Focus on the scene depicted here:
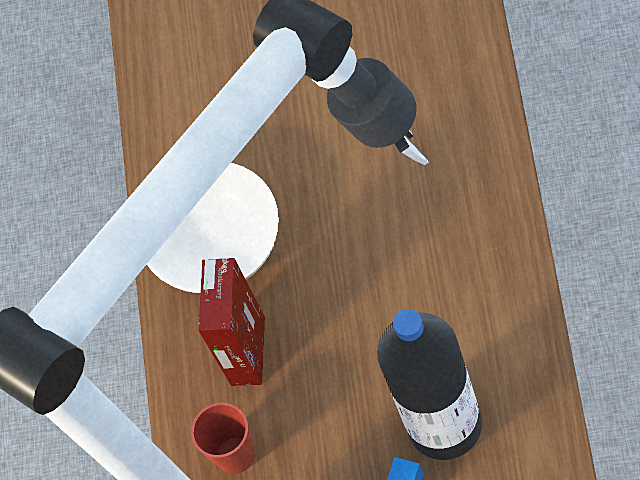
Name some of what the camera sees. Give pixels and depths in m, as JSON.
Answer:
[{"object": "cup", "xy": [224, 437], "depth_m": 2.576}, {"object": "bottle", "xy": [430, 384], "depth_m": 2.319}]

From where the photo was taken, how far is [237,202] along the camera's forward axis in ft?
8.878

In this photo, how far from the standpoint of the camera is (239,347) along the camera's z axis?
250.3 centimetres

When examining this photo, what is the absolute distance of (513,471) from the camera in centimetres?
250.9

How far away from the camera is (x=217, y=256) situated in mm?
2688

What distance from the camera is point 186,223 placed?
2712mm

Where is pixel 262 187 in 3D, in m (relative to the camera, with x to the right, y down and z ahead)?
(-0.070, -0.064, 2.668)

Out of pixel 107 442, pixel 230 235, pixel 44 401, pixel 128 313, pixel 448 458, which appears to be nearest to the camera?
pixel 44 401

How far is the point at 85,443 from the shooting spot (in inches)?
77.87

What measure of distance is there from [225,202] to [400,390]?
470 mm

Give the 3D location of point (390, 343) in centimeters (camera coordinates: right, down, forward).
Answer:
(7.5, 11.0, 230.9)

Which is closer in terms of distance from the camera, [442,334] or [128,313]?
[442,334]

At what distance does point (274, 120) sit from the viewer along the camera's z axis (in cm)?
275.9

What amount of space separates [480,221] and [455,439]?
30.5 centimetres

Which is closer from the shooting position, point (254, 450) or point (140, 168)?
point (254, 450)

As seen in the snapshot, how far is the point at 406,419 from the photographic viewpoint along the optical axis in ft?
8.009

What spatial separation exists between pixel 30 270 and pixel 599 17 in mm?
1076

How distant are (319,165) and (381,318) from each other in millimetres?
226
